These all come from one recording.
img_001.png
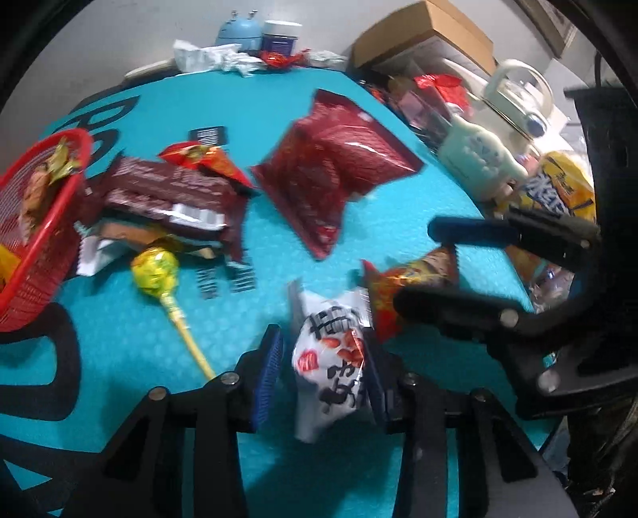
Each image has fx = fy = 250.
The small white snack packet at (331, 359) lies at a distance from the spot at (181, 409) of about 6.1 cm.
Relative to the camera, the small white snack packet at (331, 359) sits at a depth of 9.4 cm.
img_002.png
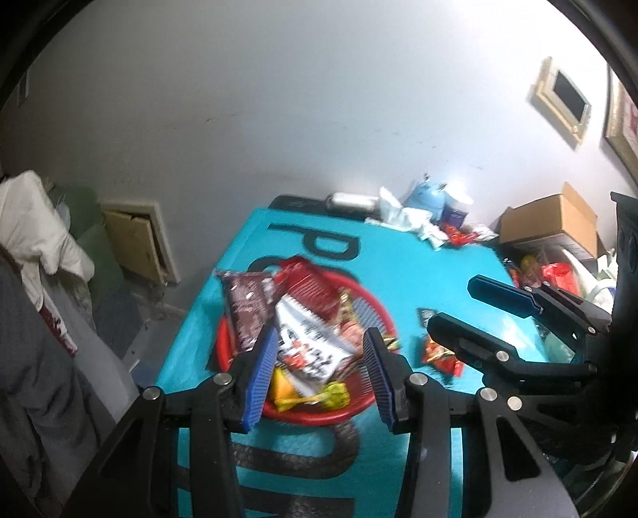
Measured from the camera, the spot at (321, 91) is 43.4 cm away.
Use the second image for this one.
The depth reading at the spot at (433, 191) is 48.5 cm.
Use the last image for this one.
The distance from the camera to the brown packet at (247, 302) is 22.2 cm.
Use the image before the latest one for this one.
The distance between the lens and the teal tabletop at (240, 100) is 23.9 cm.
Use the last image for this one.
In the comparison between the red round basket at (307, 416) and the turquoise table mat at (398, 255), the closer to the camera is the red round basket.
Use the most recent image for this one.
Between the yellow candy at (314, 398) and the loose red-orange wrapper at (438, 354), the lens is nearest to the yellow candy.
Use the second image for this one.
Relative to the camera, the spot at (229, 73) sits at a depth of 41.4 cm.
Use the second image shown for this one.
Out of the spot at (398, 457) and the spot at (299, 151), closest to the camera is the spot at (398, 457).
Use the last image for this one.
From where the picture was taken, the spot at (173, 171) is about 60.0 cm away.
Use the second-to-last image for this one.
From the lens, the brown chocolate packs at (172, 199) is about 10.7 cm away.
